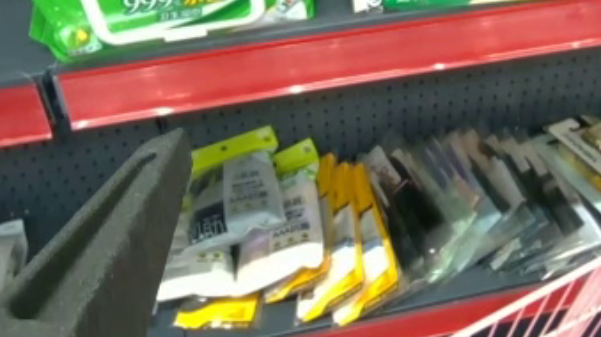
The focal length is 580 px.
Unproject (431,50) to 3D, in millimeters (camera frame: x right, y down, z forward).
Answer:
(100, -88, 425)

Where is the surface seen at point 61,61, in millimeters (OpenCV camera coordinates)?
(-162, -74, 422)

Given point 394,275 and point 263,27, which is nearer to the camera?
point 263,27

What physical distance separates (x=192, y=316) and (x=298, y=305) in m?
0.135

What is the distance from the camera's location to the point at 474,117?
2.888ft

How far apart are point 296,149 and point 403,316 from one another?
0.279 m

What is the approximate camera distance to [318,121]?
84.8 centimetres

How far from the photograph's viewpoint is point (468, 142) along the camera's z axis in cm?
84.0

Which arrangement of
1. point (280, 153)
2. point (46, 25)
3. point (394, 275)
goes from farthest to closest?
point (280, 153)
point (394, 275)
point (46, 25)

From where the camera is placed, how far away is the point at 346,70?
1.397ft

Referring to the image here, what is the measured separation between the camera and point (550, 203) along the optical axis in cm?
76.0

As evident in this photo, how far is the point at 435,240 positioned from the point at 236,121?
1.057ft

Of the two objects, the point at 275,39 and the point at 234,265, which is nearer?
the point at 275,39

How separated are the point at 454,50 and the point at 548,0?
84 millimetres

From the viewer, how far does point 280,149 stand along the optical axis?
0.871m

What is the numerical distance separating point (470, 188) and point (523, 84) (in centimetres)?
20.5

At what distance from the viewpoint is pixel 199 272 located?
750 mm

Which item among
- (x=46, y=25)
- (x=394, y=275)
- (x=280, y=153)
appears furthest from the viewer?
(x=280, y=153)

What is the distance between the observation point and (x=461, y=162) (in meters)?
0.805

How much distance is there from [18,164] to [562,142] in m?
0.791

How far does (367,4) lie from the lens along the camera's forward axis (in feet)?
1.393

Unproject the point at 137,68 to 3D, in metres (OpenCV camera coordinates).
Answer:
(-0.109, -0.069, 0.417)

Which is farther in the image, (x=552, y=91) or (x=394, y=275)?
(x=552, y=91)
